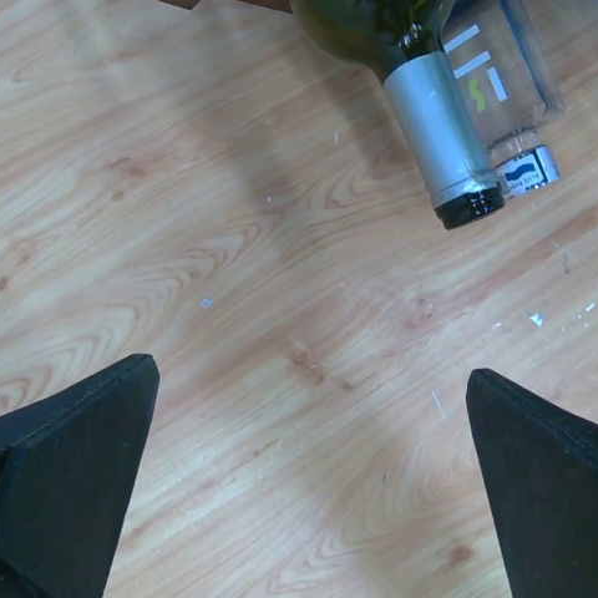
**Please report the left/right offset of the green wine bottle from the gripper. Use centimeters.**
2.6 cm to the right

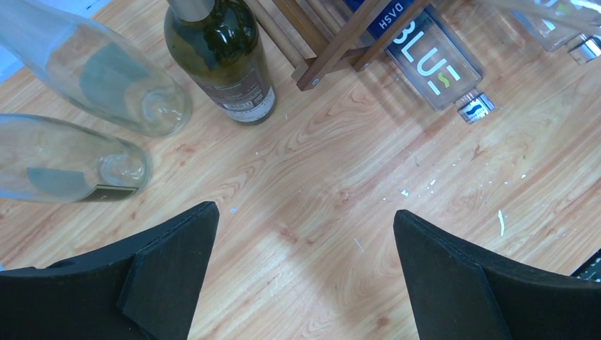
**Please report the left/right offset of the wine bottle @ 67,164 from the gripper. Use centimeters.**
21.9 cm to the left

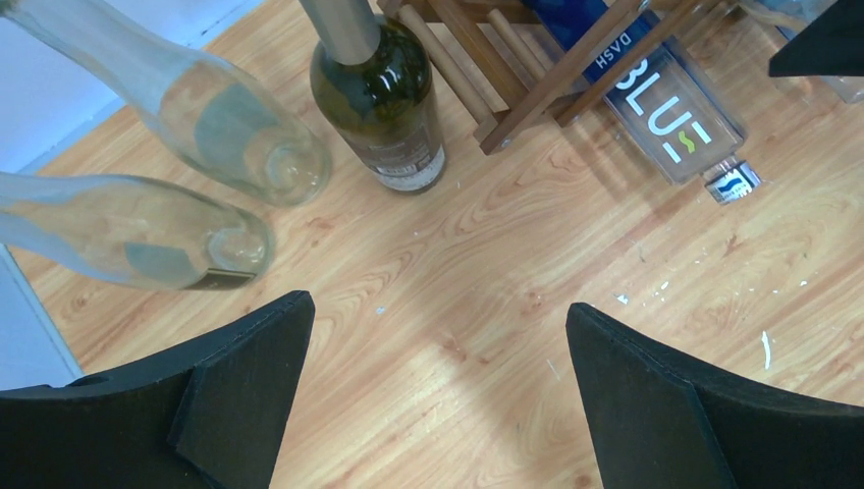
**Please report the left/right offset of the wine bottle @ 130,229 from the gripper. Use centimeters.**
19.7 cm to the left

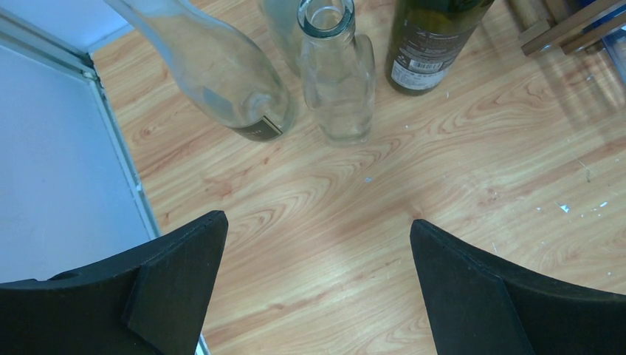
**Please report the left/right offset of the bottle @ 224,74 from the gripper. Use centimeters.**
7.7 cm to the left

